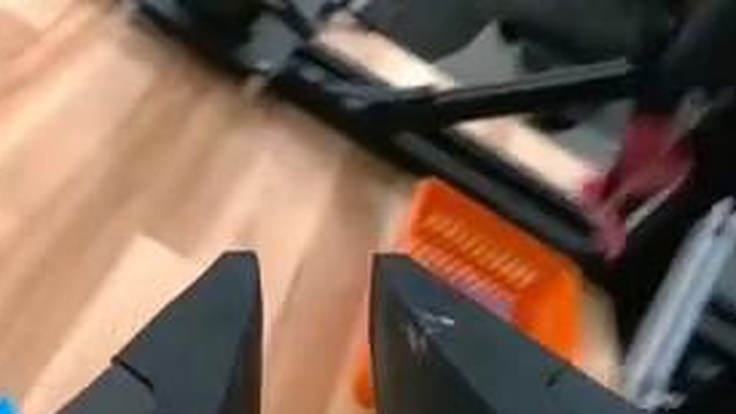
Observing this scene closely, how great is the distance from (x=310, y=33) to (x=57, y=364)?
365 mm

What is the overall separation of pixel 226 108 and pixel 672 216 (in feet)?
1.041

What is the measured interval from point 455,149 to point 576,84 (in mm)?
116

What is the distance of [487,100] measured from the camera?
620mm

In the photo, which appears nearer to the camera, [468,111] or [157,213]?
[157,213]

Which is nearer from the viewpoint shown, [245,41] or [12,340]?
[12,340]

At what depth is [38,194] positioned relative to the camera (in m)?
0.450

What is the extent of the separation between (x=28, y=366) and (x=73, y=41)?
26.2 cm

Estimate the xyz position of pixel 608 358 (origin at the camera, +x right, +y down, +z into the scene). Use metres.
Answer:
(0.160, 0.102, 0.628)

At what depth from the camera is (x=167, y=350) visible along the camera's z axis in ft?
0.249

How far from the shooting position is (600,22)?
6.115ft

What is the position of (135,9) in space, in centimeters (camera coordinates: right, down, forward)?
(-17.4, -14.7, 62.6)

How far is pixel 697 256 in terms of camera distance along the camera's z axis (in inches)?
24.58

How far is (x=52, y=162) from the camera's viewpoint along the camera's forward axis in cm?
47.1

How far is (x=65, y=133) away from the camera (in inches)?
19.46

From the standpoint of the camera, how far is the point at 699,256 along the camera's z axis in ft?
2.046

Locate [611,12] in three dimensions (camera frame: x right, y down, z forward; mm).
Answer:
(492, -404, 1852)

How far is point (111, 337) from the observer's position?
415mm

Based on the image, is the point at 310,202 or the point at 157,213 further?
the point at 310,202

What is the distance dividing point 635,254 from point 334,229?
227 millimetres

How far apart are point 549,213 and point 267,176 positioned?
0.790 feet

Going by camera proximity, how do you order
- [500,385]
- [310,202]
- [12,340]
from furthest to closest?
1. [310,202]
2. [12,340]
3. [500,385]

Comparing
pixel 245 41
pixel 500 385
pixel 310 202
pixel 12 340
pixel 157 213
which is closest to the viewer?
pixel 500 385
